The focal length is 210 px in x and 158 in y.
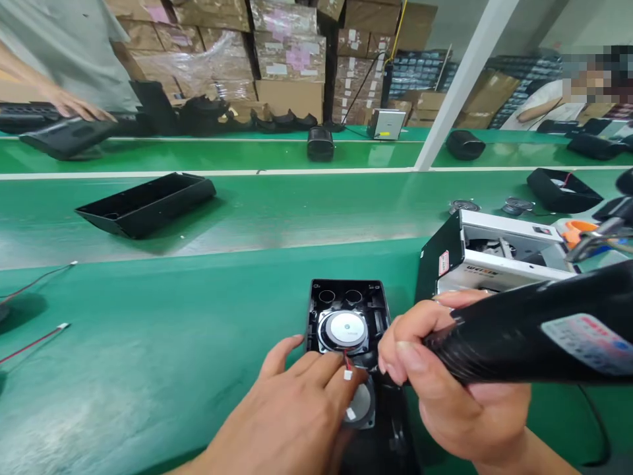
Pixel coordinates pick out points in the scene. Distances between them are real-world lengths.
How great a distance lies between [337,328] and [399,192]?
0.529 metres

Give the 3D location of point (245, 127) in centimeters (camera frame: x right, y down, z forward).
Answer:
(-33.4, -69.9, 103.2)

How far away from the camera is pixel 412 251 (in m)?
0.397

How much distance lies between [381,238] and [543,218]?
0.453 meters

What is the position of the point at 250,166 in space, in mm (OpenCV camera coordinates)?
(-331, -478, 1092)

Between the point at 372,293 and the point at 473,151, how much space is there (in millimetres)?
908

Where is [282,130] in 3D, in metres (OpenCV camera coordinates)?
(-0.156, -0.681, 1.014)

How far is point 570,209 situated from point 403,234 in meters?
0.559

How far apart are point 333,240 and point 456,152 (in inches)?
31.71

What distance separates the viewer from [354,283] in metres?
0.300

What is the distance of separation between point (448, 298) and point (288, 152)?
3.837 feet

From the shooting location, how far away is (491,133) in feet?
4.380

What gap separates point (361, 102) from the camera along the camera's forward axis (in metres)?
2.719

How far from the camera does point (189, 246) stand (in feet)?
1.383

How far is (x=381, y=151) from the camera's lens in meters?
1.047

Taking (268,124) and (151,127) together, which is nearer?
(151,127)

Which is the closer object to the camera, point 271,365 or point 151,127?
point 271,365

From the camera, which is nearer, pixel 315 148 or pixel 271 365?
pixel 271 365

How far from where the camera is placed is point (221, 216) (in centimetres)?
50.7

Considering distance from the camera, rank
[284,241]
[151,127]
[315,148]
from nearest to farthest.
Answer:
1. [284,241]
2. [315,148]
3. [151,127]

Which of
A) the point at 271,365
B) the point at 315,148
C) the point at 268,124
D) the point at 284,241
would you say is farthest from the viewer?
the point at 268,124

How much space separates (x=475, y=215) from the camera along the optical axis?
0.866 feet

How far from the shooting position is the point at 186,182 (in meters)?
0.510
